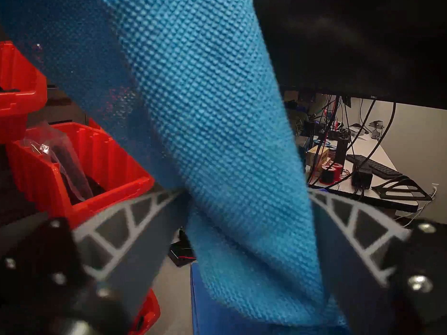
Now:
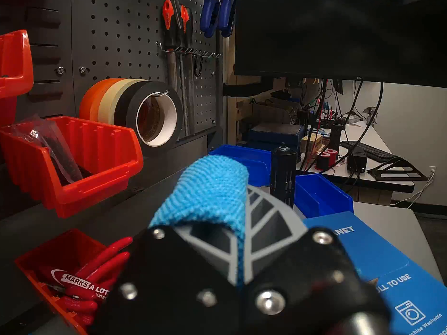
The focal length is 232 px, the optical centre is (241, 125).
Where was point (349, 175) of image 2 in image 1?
[354, 191]
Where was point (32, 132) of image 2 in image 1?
[42, 146]
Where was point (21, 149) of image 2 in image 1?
[31, 164]
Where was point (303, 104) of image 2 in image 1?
[309, 114]
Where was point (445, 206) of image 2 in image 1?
[444, 225]
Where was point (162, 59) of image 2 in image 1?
hidden
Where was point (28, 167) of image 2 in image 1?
[36, 180]
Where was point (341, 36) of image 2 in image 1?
[358, 54]
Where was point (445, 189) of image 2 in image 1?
[446, 208]
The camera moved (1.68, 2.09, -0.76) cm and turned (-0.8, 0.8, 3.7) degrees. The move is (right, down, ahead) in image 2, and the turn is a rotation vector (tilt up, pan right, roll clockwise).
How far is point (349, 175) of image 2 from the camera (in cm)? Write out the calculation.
Match in image 1: (354, 191)
Lens distortion: small
With the camera's turn undone = (354, 191) rotated by (0.8, -0.8, -3.7) degrees = (353, 180)
Shift in y = 180 − 175 = 5 px, too small to triangulate
Depth by eye ≈ 92.0 cm
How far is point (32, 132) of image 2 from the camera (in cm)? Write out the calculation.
Match in image 1: (42, 146)
Lens distortion: too large to triangulate
Depth by eye ≈ 18.0 cm
